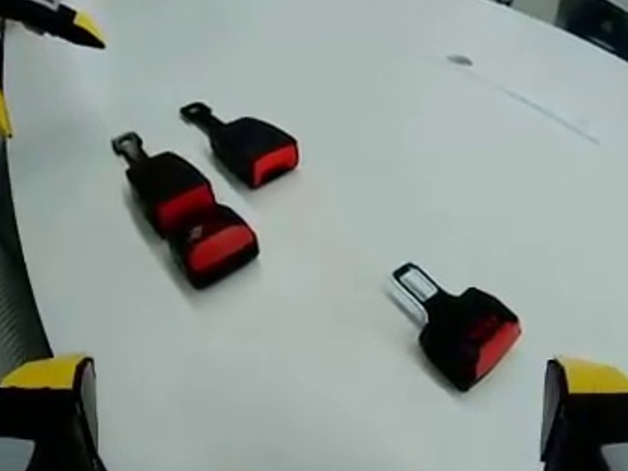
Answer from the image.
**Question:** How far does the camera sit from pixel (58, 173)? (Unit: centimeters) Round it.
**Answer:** Approx. 34 centimeters.

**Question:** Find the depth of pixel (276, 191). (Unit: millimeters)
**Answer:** Approx. 339 millimeters.

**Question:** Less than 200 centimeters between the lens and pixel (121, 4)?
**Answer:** Yep.

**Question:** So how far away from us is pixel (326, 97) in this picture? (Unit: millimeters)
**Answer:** Approx. 473 millimeters.

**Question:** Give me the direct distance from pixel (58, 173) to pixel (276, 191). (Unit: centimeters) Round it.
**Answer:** Approx. 23 centimeters.

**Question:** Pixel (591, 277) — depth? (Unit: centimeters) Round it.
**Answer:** Approx. 28 centimeters.

